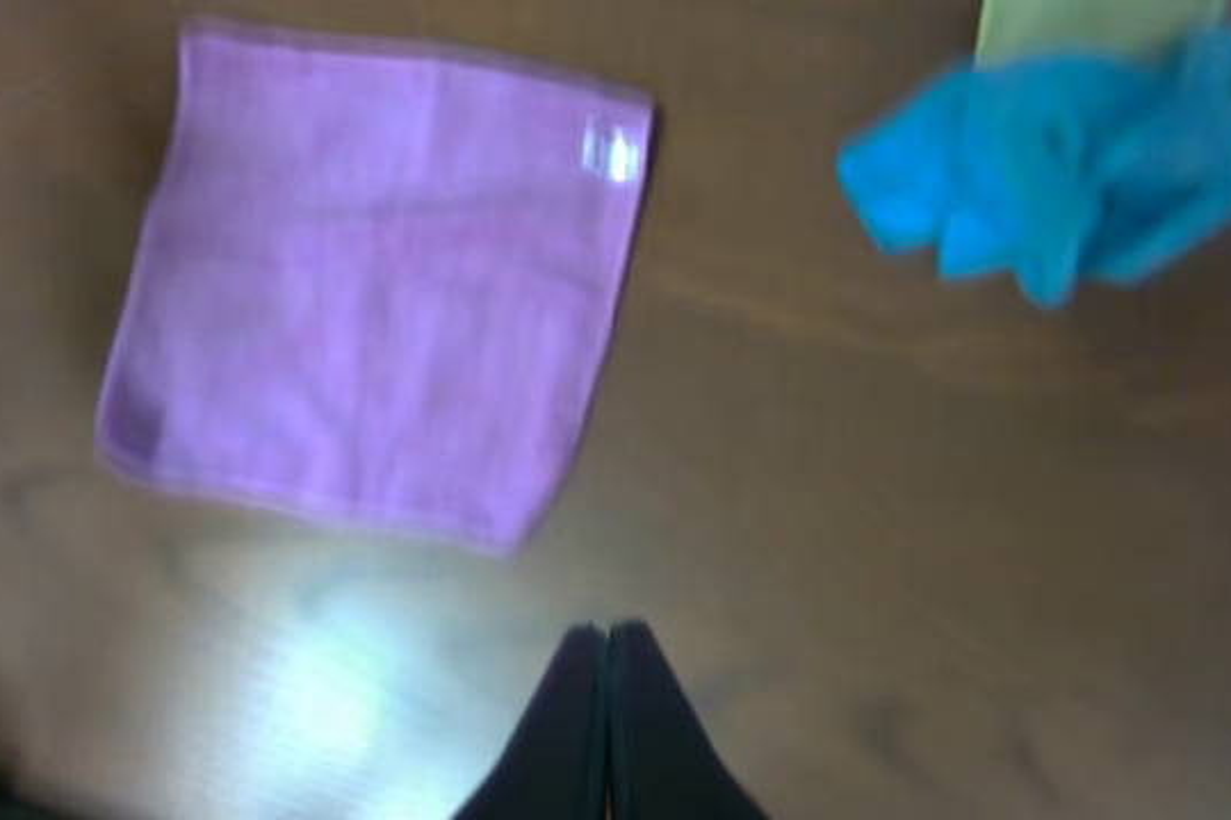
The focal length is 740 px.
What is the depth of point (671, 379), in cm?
42.9
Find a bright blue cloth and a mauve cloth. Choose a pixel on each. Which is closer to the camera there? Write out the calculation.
Bright blue cloth: pixel (1068, 162), depth ≈ 36.5 cm
Mauve cloth: pixel (388, 228), depth ≈ 45.6 cm
Compare the depths: 36.5 < 45.6
Closer to the camera: bright blue cloth
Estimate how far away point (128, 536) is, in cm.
44.9
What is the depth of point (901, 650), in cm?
40.0
